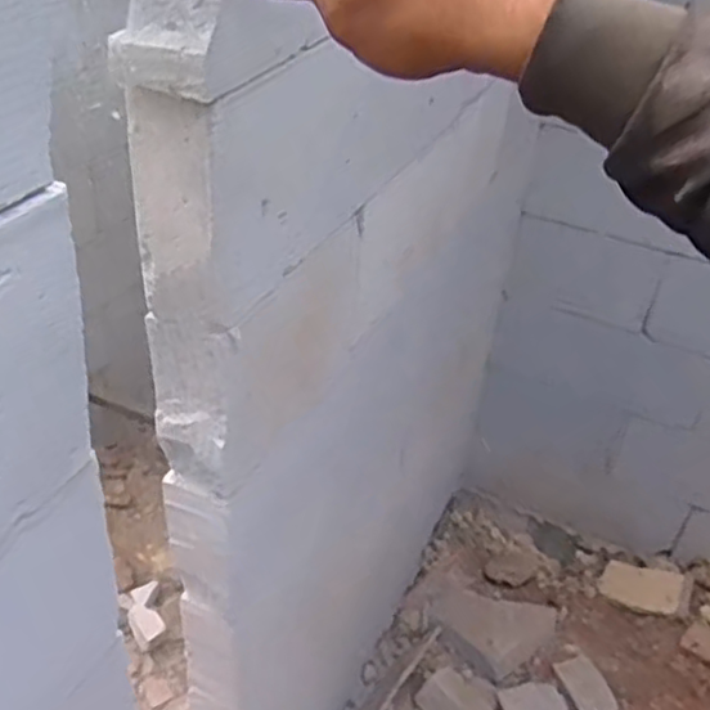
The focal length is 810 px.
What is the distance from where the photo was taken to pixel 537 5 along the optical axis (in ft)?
1.108

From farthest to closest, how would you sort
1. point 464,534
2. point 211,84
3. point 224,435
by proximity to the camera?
point 464,534 → point 224,435 → point 211,84

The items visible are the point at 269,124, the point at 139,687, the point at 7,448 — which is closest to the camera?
the point at 7,448

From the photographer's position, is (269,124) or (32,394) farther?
(269,124)

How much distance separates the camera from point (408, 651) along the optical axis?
5.998 feet

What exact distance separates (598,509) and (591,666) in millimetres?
485

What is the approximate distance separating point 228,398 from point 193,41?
12.23 inches

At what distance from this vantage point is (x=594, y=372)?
6.629 ft

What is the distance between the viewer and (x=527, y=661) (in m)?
1.818

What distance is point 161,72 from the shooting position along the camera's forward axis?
1.690 ft

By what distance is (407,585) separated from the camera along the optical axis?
2018 mm

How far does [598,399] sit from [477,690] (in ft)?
2.454

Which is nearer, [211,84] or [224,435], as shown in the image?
[211,84]

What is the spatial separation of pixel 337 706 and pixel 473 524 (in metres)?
0.716

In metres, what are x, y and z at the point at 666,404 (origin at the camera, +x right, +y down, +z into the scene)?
(0.723, 0.114, 1.979)

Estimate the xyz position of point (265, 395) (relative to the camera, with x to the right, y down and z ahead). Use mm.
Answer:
(-87, 38, 770)

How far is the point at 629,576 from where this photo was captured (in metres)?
2.051

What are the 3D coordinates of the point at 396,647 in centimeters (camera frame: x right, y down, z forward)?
(8.8, 65.8, 186.4)

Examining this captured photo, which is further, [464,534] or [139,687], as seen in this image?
[464,534]

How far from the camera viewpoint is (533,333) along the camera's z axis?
2.018 meters

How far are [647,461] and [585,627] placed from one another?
0.438m

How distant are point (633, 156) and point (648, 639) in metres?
1.742

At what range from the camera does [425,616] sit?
1.861 meters
